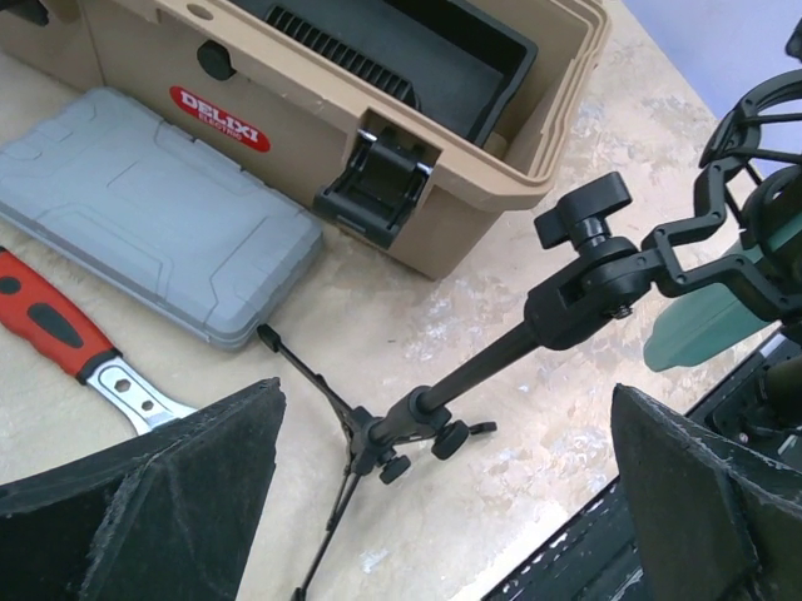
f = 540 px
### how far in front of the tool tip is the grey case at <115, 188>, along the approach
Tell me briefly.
22.2 cm.

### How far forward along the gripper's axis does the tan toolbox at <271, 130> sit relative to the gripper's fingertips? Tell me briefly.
26.6 cm in the pointing direction.

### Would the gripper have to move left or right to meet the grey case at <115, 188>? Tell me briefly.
Left.

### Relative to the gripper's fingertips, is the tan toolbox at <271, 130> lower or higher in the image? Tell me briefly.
In the image, the tan toolbox at <271, 130> appears higher than the gripper's fingertips.

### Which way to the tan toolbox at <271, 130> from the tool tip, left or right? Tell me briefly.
That's left.

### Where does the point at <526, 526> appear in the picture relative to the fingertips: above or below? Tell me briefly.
The point at <526, 526> appears below the fingertips in the picture.

